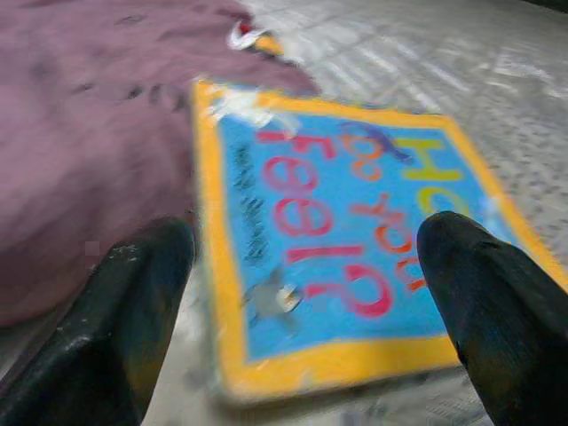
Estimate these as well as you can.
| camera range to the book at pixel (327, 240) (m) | 0.15 |
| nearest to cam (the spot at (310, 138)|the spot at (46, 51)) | spot at (310, 138) |
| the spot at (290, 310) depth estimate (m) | 0.12 |
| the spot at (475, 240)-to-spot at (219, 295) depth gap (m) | 0.04 |
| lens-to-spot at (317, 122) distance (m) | 0.19 |
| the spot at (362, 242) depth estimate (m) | 0.15 |
